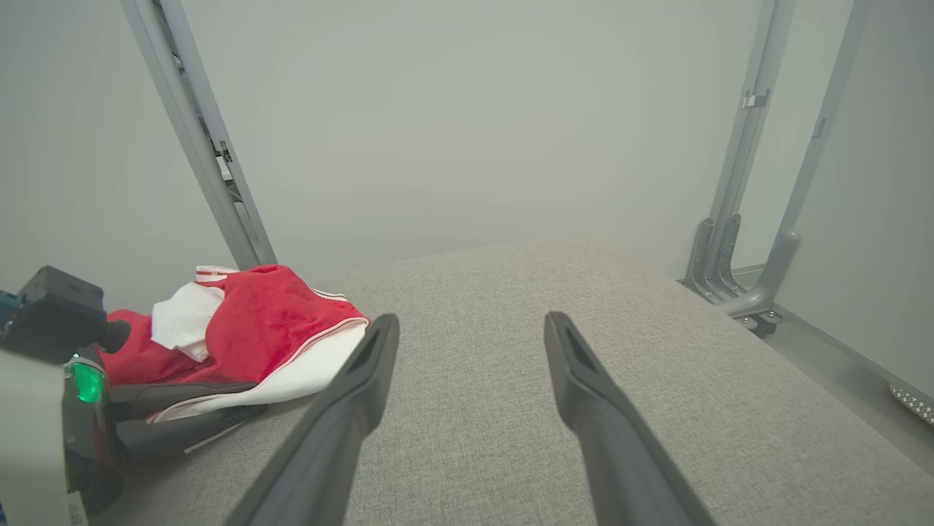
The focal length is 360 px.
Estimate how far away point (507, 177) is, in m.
0.699
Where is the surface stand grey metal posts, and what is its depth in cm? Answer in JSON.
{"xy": [198, 146], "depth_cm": 58.5}
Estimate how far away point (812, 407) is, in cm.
23.2
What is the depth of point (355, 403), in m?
0.076
